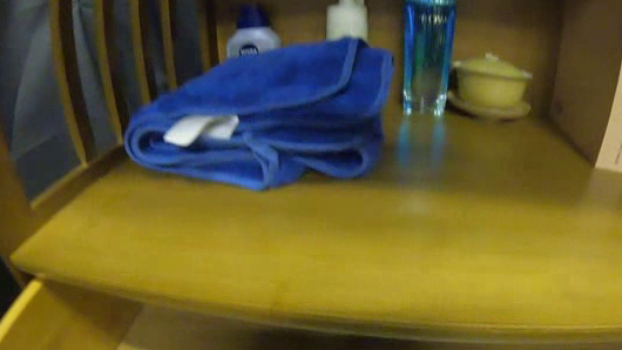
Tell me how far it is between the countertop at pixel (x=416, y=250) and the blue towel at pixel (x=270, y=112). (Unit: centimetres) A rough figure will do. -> 14 cm
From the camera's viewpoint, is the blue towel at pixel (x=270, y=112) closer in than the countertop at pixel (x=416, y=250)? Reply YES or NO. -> NO
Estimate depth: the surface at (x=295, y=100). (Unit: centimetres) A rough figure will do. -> 25 cm
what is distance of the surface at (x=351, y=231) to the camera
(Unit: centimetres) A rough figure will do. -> 20 cm
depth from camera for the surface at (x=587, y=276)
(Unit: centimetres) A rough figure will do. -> 15 cm
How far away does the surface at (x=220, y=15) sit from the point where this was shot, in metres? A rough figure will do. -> 0.46 m
